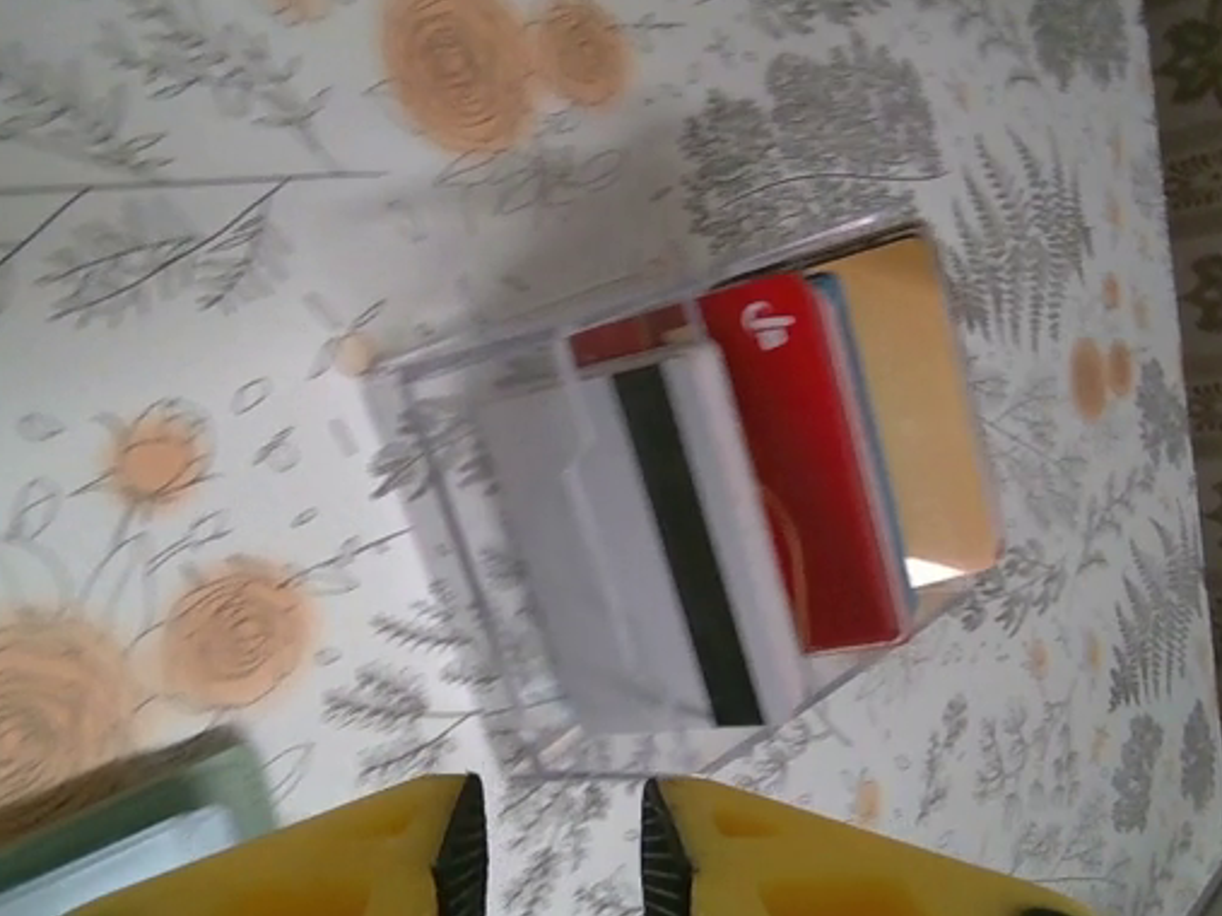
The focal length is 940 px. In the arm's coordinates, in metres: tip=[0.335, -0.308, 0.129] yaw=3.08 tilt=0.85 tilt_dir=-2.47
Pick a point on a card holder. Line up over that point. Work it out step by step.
Card holder: pixel (651, 521)
Where the gripper would land: (184, 692)
Error right in the image: about 0.085 m
Error up in the image: about 0.032 m
Image right, in the arm's axes = (cos(yaw), sin(yaw)) = (cos(3.08), sin(3.08)) = (-0.998, 0.062)
Image up, in the arm's axes = (-sin(yaw), cos(yaw)) = (-0.062, -0.998)
Move = error right * image right + error up * image up = 0.085 * (-0.998, 0.062) + 0.032 * (-0.062, -0.998) = (-0.087, -0.027) m
Goal = tip + move = (0.335, -0.308) + (-0.087, -0.027) = (0.248, -0.335) m
Length of the move = sqrt((-0.087)^2 + (-0.027)^2) = 0.091 m
Lined up to begin with (within 0.02 m)? 0.091 >= 0.02, so no
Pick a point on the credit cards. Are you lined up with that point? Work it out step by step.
Credit cards: pixel (736, 497)
Where the gripper would land: (184, 692)
Error right in the image: about 0.094 m
Error up in the image: about 0.037 m
Image right, in the arm's axes = (cos(yaw), sin(yaw)) = (cos(3.08), sin(3.08)) = (-0.998, 0.062)
Image up, in the arm's axes = (-sin(yaw), cos(yaw)) = (-0.062, -0.998)
Move = error right * image right + error up * image up = 0.094 * (-0.998, 0.062) + 0.037 * (-0.062, -0.998) = (-0.096, -0.031) m
Goal = tip + move = (0.335, -0.308) + (-0.096, -0.031) = (0.239, -0.339) m
Length of the move = sqrt((-0.096)^2 + (-0.031)^2) = 0.101 m
Lined up (within 0.02 m)? 0.101 >= 0.02, so no
